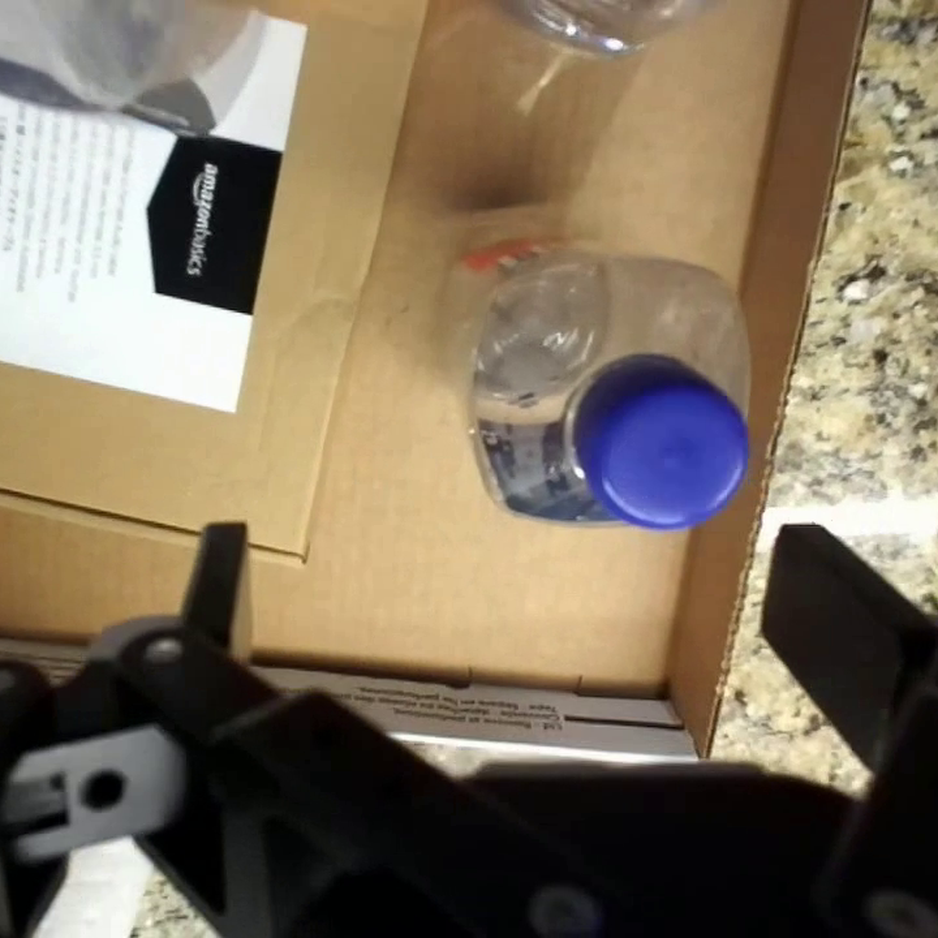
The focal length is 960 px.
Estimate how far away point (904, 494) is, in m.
0.369
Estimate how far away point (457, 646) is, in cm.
39.7
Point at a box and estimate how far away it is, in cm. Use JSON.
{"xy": [507, 629], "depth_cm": 39.4}
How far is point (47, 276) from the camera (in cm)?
33.8
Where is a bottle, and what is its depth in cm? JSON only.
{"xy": [611, 334], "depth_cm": 24.1}
